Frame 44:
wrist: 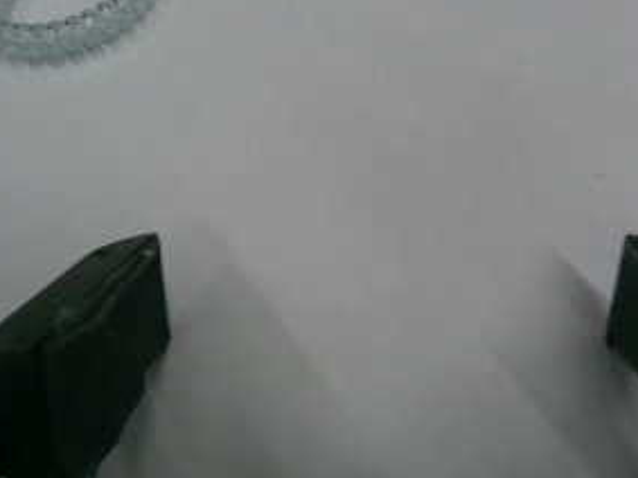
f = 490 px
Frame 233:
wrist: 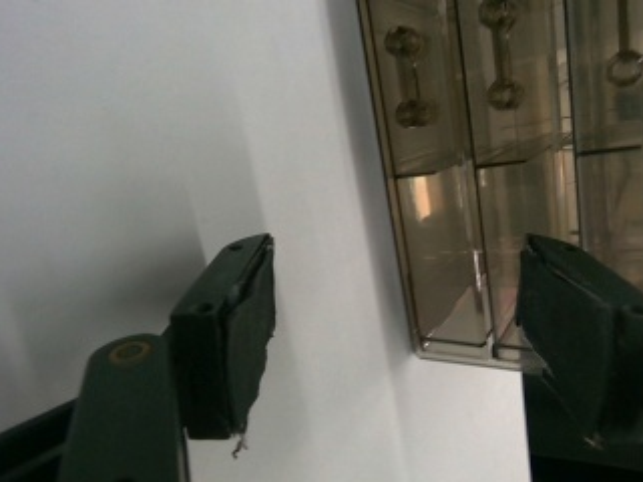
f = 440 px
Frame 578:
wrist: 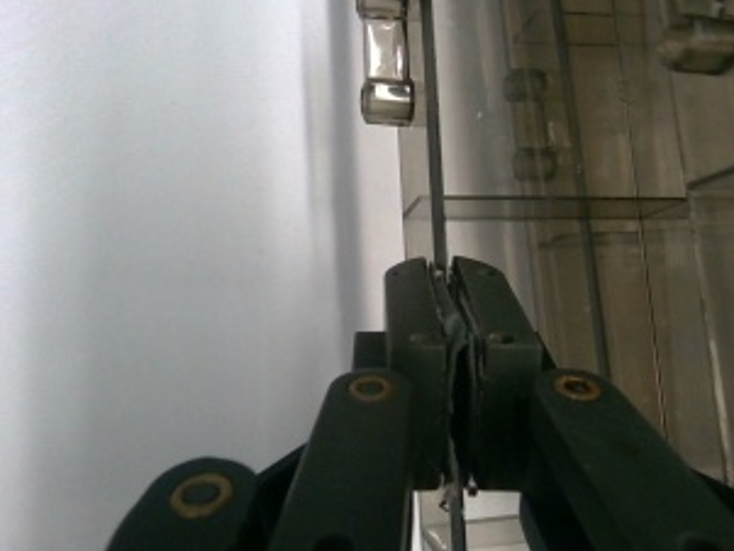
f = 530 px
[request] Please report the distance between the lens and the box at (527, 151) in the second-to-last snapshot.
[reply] 0.143 m
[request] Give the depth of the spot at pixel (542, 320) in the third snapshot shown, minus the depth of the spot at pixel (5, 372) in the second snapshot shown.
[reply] 0.090 m
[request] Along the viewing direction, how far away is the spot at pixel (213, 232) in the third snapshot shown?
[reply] 0.166 m
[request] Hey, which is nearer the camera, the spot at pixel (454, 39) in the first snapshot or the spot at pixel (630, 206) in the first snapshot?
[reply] the spot at pixel (630, 206) in the first snapshot
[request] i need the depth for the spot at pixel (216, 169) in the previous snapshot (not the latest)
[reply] 0.118 m
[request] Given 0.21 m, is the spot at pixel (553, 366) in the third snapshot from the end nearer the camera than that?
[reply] yes
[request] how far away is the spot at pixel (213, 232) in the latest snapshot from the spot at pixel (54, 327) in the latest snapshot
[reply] 0.052 m
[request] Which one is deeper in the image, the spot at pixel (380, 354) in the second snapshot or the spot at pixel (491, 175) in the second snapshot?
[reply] the spot at pixel (380, 354) in the second snapshot
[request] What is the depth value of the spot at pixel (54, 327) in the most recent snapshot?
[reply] 0.157 m
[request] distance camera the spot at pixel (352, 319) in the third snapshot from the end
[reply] 0.102 m
